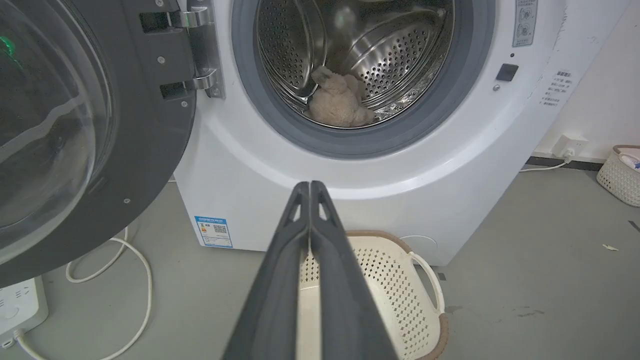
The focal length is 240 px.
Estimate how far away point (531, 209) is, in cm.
79.9
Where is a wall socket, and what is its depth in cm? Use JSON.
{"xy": [572, 143], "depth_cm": 90.1}
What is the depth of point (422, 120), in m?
0.375
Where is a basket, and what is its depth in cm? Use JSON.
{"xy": [416, 324], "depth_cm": 43.5}
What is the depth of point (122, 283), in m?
0.535
